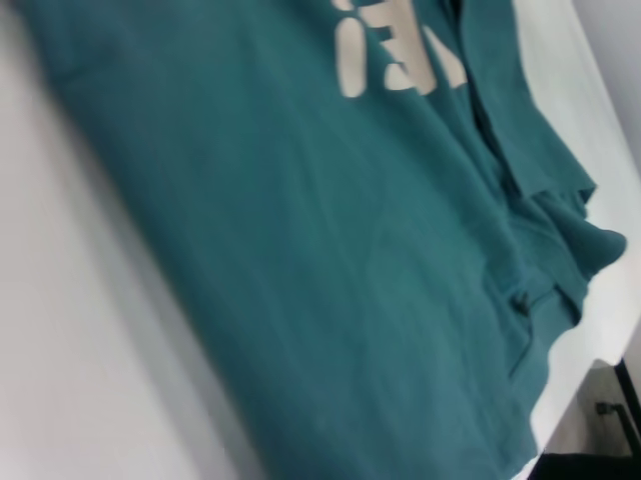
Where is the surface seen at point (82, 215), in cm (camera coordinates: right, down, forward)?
(-6.3, -0.8, 16.8)

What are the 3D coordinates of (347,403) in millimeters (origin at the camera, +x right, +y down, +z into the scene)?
(12, 58, 220)

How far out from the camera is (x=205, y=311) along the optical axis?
0.19m

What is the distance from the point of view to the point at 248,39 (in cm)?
23.6

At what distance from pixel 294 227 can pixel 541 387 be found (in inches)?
8.03

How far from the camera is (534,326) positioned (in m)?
0.38

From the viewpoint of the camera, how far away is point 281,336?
203 millimetres

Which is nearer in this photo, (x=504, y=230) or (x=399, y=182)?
(x=399, y=182)

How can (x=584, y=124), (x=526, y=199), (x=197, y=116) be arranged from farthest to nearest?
(x=584, y=124)
(x=526, y=199)
(x=197, y=116)

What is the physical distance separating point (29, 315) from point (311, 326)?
96mm

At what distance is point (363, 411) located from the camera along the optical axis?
0.742 feet

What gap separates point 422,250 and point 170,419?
163 mm

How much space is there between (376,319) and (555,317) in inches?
8.35

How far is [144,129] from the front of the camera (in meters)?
0.19

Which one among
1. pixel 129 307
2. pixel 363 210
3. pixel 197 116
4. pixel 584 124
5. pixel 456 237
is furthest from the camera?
pixel 584 124

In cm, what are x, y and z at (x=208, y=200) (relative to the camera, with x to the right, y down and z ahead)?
(-3.4, -1.4, 19.6)

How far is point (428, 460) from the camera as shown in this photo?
0.822ft

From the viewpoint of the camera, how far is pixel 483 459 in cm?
28.2

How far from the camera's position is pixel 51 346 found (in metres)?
0.15

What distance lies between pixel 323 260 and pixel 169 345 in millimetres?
72

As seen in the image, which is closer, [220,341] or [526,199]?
[220,341]

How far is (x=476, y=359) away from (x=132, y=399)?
193mm

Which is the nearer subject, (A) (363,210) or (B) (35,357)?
(B) (35,357)
